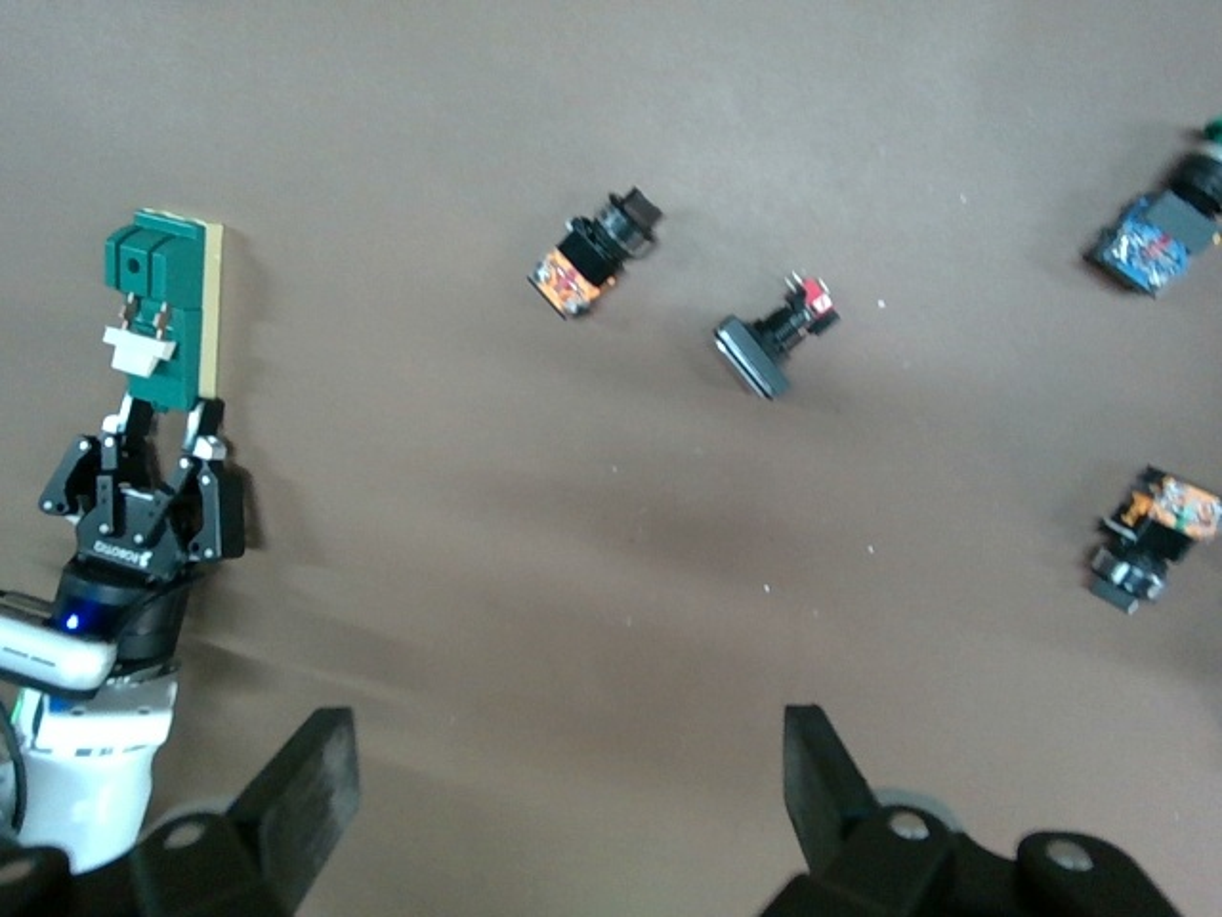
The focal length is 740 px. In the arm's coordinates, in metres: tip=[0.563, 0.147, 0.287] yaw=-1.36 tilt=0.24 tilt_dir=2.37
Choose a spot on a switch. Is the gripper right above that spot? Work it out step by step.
Switch: pixel (165, 287)
Going straight down, the gripper lands at: (691, 439)
Gap right in the image ≈ -0.311 m
Gap up in the image ≈ 0.095 m
Image right, in the arm's axes = (cos(yaw), sin(yaw)) = (cos(-1.36), sin(-1.36)) = (0.209, -0.978)
Image up, in the arm's axes = (-sin(yaw), cos(yaw)) = (0.978, 0.209)
Move = gap right × image right + gap up × image up = -0.311 × (0.209, -0.978) + 0.095 × (0.978, 0.209) = (0.028, 0.324) m
Goal = tip + move = (0.563, 0.147) + (0.028, 0.324) = (0.591, 0.471) m
Distance to move = √(0.028² + 0.324²) = 0.325 m
Lined up (within 0.02 m)? 0.325 ≥ 0.02, so no
